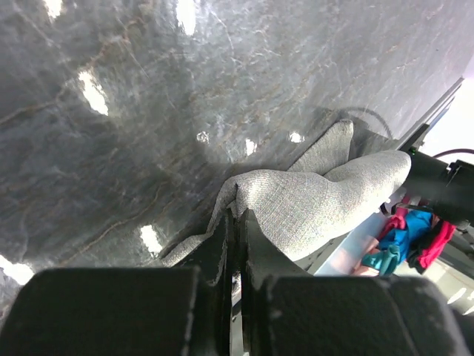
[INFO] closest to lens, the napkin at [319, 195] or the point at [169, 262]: The point at [169, 262]
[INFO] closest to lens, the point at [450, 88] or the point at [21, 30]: The point at [21, 30]
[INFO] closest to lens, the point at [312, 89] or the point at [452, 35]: The point at [312, 89]
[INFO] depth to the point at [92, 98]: 7.9 cm
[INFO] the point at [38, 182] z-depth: 7.9 cm
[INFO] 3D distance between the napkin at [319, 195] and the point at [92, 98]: 13.4 cm
